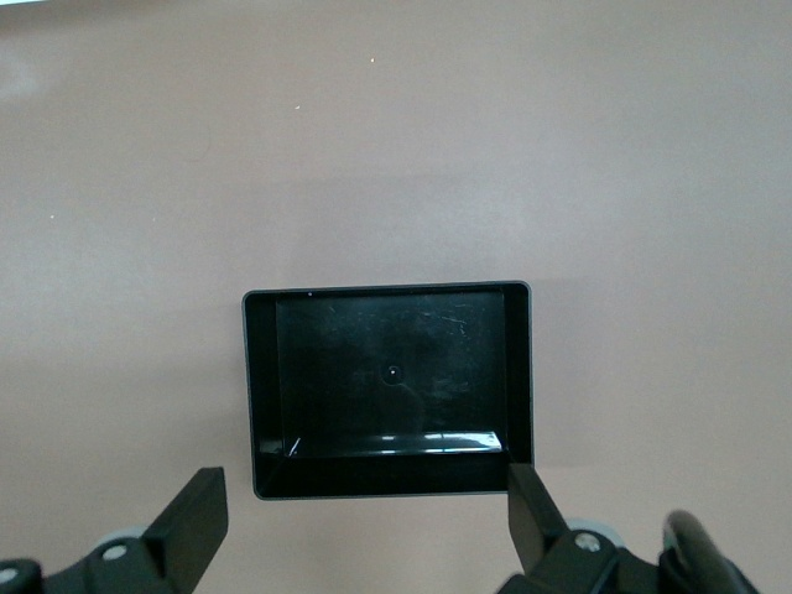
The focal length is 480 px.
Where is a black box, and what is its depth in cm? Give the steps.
Position in the image: (384, 293)
Edge pixels: (249, 395), (532, 386)
Size in pixels = √((532 − 249)² + (395 − 386)²) = 283 px
Actual size ≈ 33.2 cm
Depth = focal length × actual size ÷ size in pixels = 480 × 33.2 ÷ 283 = 56.3 cm
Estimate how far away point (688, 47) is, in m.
0.598
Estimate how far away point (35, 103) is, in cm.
62.9
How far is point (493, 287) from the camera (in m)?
0.586
